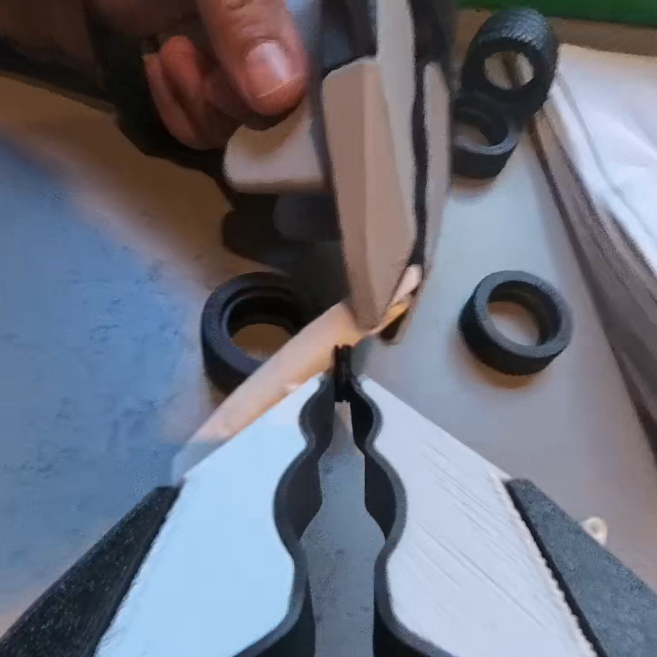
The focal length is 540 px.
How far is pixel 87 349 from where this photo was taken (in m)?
0.191

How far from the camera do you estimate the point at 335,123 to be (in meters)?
0.151

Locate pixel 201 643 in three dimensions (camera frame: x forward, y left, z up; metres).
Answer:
(0.062, 0.016, -0.040)

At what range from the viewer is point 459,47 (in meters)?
0.328

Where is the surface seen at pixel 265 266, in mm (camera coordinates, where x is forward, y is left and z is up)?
(224, 24, 20)

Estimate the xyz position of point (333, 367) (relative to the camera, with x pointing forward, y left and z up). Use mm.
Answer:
(154, -2, -13)

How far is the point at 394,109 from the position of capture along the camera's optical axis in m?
0.154

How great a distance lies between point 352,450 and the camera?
0.186 metres

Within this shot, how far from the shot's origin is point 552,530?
0.081 meters

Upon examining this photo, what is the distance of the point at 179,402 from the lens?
0.186 metres

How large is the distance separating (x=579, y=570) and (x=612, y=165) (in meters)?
0.233

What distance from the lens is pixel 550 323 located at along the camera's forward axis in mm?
222

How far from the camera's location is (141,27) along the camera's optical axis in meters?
0.223
